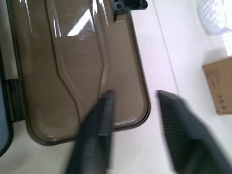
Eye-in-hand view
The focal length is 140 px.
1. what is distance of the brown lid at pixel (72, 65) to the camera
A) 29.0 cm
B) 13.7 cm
B
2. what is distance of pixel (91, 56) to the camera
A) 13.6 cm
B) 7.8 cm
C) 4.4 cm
A
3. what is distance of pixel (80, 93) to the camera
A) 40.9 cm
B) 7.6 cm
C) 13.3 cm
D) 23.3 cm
C
